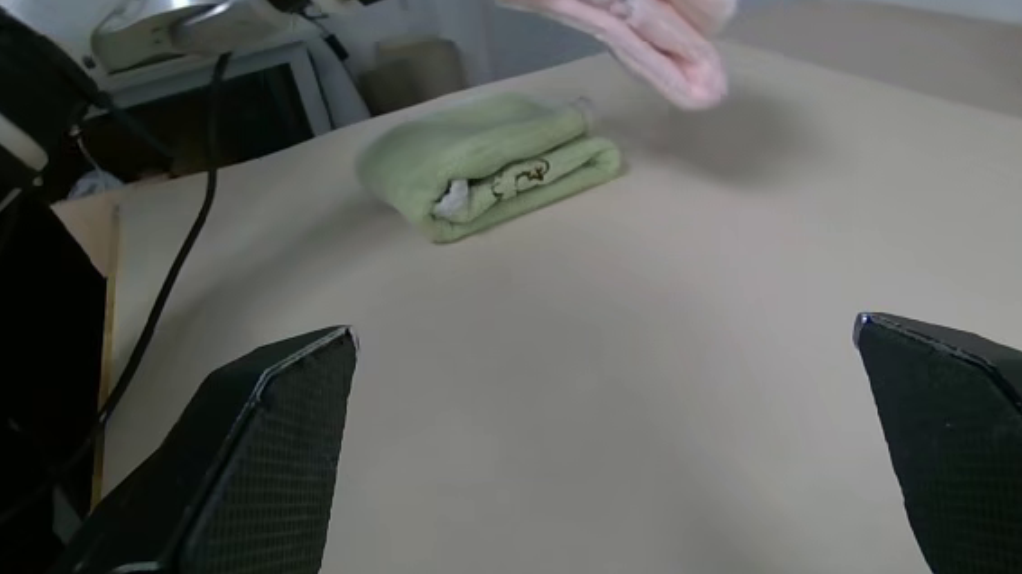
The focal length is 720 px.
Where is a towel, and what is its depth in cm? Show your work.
Pixel: (470, 166)
Opposite edges: (386, 199), (587, 120)
Size in pixels = √((587 − 386)² + (199 − 120)²) = 216 px
Actual size ≈ 14.4 cm
Distance from the camera = focal length × actual size / size in pixels = 720 × 14.4 / 216 = 48.0 cm
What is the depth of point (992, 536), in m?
0.071
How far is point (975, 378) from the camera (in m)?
0.074
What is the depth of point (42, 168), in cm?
32.8
